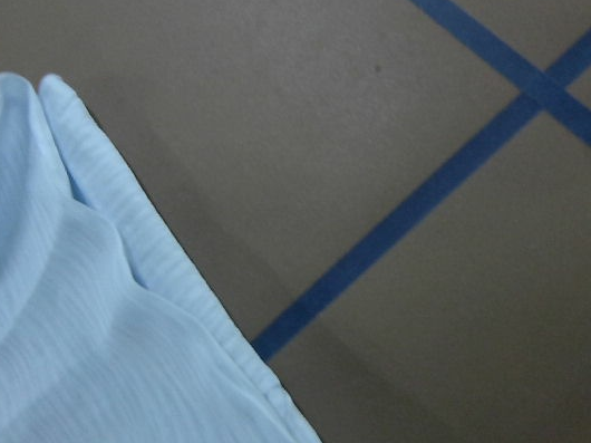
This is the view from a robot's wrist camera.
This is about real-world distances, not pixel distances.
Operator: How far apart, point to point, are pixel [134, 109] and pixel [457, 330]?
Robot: 16.8 centimeters
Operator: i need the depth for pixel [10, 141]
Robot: 24.0 centimeters
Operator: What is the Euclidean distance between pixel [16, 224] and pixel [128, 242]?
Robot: 6.7 centimeters
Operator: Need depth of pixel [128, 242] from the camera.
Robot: 20.7 centimeters
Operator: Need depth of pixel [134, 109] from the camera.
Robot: 23.7 centimeters
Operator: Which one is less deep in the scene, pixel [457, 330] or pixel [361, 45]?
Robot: pixel [457, 330]
